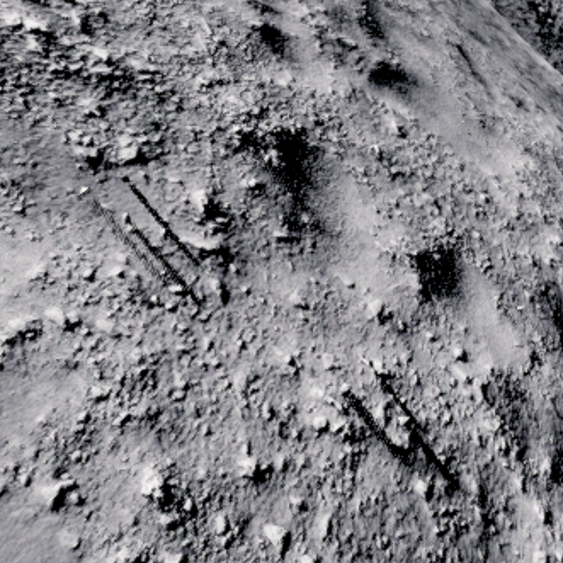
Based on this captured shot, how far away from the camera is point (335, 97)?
13.1 feet

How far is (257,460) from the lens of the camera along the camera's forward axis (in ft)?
5.62

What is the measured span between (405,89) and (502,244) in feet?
5.69

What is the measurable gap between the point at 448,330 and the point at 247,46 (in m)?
2.15

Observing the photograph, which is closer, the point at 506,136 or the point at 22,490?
the point at 22,490

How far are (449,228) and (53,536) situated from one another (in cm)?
314

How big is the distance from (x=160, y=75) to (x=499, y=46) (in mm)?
10309

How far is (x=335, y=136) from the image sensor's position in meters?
3.58

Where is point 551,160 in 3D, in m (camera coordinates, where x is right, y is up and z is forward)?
(3.00, 1.26, 6.77)

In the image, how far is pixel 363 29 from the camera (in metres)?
5.50

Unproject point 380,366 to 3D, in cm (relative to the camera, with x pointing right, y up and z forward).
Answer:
(42, -39, 240)

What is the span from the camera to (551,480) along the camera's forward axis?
259cm

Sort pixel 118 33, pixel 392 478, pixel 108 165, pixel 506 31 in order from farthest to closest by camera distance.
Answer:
pixel 506 31, pixel 118 33, pixel 108 165, pixel 392 478

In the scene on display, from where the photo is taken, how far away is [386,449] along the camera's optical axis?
2090 millimetres

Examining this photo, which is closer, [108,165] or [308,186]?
[108,165]

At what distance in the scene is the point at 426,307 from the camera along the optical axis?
2944 millimetres

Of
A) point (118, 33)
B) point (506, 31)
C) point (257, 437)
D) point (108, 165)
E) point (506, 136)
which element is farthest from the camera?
point (506, 31)

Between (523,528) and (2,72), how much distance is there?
9.18ft

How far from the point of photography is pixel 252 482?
1.64 m

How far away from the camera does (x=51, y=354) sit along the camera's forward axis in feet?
5.03

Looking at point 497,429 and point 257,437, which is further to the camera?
point 497,429

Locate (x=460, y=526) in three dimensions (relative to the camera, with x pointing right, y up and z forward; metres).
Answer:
(0.69, -0.96, 2.04)

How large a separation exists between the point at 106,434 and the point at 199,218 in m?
1.11
